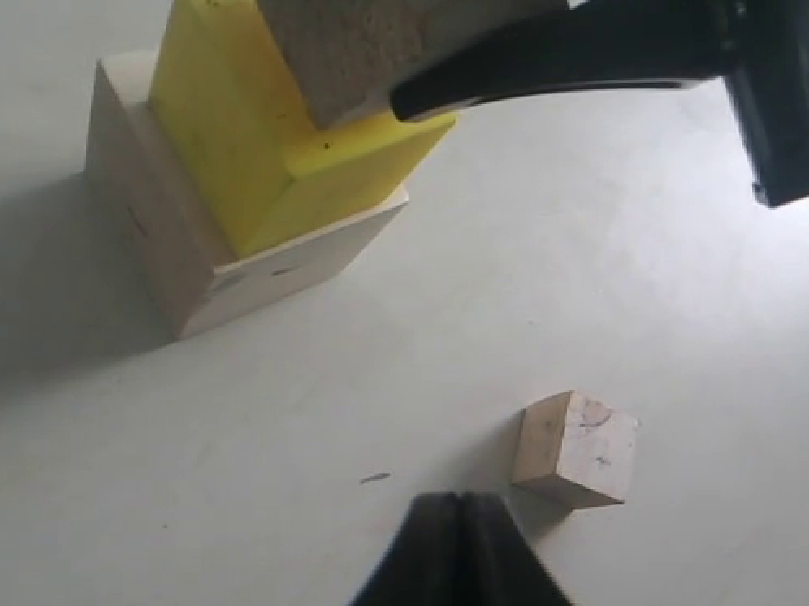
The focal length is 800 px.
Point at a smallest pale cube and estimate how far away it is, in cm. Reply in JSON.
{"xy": [575, 458], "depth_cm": 34.8}
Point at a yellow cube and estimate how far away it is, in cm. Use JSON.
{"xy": [275, 177], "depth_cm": 21.7}
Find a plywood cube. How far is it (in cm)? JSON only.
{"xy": [203, 286], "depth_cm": 26.8}
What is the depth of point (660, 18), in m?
0.153
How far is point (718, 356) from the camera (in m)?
0.458
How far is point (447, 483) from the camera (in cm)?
35.9
